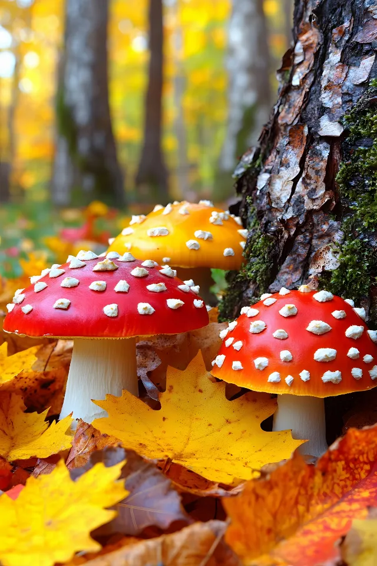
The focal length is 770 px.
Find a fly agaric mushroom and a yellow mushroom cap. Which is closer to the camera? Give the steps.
Fly agaric mushroom: pixel (104, 318), depth ≈ 44.2 cm
Yellow mushroom cap: pixel (185, 236), depth ≈ 55.5 cm
Compare the depths: 44.2 < 55.5
Closer to the camera: fly agaric mushroom
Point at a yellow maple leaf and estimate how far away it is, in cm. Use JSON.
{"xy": [198, 425], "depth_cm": 45.7}
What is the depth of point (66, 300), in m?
0.448
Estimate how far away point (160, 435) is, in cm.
44.7
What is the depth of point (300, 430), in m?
0.471
